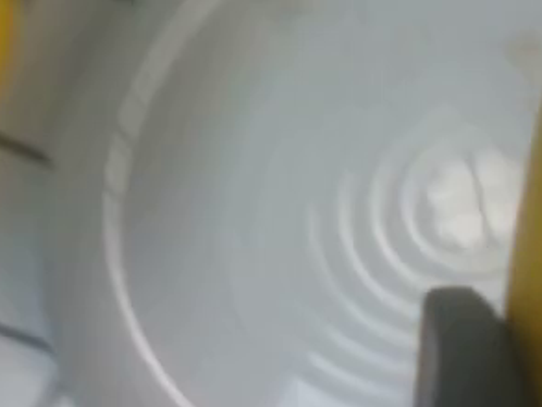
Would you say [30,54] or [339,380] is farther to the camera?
[339,380]

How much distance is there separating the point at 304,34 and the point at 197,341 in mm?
70

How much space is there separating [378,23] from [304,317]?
0.066 metres

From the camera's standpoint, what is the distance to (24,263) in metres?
0.234

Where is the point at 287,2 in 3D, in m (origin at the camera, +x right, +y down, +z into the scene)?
(0.003, -0.041, 0.230)

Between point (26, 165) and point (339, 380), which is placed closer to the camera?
point (26, 165)

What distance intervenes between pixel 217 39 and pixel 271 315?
0.062m

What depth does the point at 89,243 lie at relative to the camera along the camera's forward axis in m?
0.232

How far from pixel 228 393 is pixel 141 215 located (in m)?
0.046

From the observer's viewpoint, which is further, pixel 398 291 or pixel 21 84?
pixel 398 291

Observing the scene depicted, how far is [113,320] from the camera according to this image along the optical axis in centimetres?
23.7

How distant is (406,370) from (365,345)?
12mm

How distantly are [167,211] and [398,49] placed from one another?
0.196 feet

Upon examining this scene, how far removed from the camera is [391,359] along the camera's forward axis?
255 mm

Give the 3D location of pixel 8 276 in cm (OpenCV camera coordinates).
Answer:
(-5.5, 1.5, 23.4)

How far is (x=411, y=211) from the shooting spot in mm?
247

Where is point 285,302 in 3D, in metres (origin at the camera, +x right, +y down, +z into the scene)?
(0.003, 0.022, 0.246)

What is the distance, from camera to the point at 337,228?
9.62 inches

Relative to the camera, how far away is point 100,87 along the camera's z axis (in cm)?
22.2

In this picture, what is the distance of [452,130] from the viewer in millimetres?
244

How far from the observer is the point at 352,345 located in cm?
25.2
